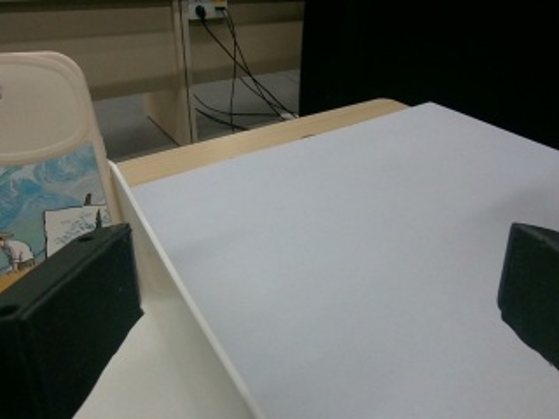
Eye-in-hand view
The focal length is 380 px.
Let me know the depth of the spot at 257,159. Answer: 46.1 cm
which is nearer, the spot at 102,110 or the spot at 301,142 Answer: the spot at 301,142
camera to the spot at 420,149 distance pls Answer: 50.5 cm
Find the depth of the spot at 266,170. Answer: 44.1 cm
Straight-line distance, the spot at 165,140 to the spot at 257,159? Answer: 161.4 cm
the camera and the spot at 105,130 more than 100 cm apart? Answer: yes
